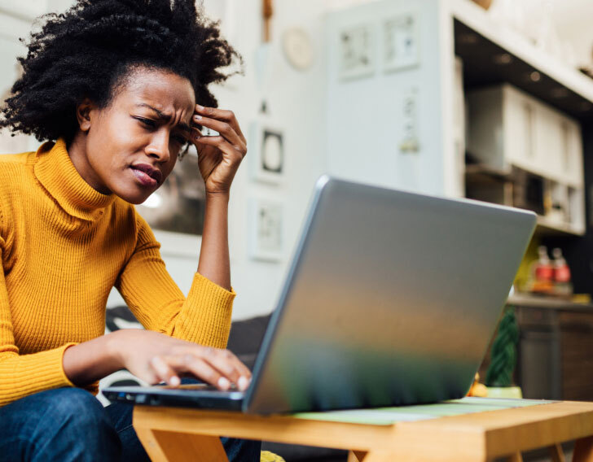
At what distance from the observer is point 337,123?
152 inches

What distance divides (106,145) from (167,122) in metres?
0.11

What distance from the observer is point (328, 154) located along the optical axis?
388 centimetres

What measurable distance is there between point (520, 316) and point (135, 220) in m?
3.00

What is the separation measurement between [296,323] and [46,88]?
0.85 meters

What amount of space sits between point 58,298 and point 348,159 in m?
2.77

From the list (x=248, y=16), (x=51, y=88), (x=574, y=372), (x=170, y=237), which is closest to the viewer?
(x=51, y=88)

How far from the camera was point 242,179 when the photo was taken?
3.27 m

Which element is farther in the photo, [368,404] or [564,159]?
[564,159]

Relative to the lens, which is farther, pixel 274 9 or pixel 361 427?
pixel 274 9

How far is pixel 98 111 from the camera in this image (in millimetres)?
1229

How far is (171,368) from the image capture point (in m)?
0.72

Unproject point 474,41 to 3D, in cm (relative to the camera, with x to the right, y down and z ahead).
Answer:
(98, -105, 384)

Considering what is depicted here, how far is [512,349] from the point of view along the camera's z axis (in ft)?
6.24

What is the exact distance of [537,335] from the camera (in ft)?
13.3

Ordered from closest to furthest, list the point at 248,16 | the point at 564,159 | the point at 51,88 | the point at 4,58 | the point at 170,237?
the point at 51,88
the point at 4,58
the point at 170,237
the point at 248,16
the point at 564,159

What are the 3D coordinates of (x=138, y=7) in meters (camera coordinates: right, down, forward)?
(-0.30, -0.42, 1.29)

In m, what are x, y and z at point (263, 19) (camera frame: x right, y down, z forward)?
(-0.17, -1.06, 3.50)

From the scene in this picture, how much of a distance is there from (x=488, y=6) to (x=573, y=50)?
1.81 metres

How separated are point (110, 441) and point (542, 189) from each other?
4.73 m

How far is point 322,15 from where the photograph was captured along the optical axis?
12.8 feet

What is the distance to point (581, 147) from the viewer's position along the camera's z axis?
18.3 feet

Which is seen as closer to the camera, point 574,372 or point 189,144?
point 189,144
